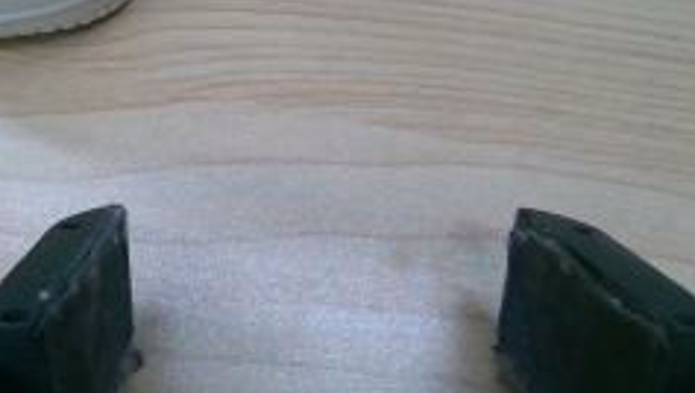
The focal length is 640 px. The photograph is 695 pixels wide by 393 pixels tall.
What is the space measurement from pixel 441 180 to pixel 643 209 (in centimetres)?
3.8

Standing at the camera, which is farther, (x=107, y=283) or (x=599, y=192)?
(x=599, y=192)

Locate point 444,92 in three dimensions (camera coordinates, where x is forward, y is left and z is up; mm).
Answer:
(139, -20, 22)

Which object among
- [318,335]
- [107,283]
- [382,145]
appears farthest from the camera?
[382,145]

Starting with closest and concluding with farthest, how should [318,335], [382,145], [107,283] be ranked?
[107,283] < [318,335] < [382,145]

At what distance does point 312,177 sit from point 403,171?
1.8 cm

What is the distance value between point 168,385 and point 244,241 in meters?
0.029

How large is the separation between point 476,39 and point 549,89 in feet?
0.064

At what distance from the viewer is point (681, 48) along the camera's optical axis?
0.502ft

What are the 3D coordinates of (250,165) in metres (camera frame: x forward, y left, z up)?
(0.123, 0.019, 0.006)

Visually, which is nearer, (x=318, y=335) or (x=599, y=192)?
(x=318, y=335)

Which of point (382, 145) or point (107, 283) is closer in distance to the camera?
point (107, 283)

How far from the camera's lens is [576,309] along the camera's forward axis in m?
0.079

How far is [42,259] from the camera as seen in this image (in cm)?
7.2

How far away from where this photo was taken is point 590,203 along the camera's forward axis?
0.128 metres

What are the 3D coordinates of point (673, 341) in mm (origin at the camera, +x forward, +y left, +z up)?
(65, -31, -14)

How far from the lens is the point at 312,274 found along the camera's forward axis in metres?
0.113

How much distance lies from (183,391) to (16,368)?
4.3cm

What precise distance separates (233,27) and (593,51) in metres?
0.080

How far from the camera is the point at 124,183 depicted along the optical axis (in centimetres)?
11.8

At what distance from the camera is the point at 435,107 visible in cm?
13.6

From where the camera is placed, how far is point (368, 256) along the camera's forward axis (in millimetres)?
116

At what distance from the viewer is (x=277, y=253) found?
11.4 centimetres
